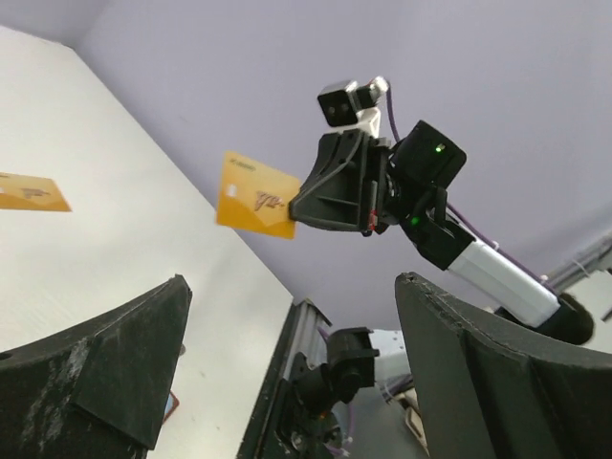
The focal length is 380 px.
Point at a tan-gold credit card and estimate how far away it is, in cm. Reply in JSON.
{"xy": [255, 193], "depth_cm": 29.1}
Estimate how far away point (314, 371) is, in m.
0.588
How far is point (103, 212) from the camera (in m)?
0.517
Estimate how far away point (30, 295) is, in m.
0.354
